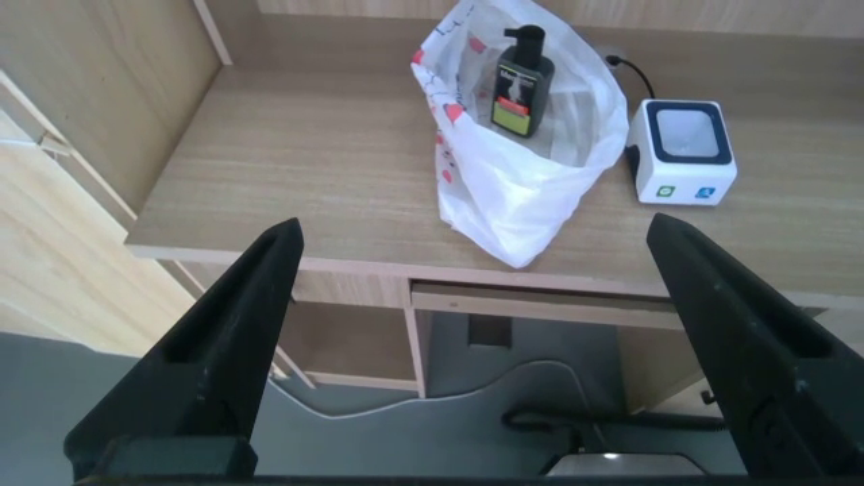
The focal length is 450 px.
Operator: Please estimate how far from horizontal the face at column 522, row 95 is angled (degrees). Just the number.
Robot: 89
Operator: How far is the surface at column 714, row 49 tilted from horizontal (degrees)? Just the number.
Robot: 0
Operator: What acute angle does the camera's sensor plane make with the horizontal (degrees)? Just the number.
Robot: 34
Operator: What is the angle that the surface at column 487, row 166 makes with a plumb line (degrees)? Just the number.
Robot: 23
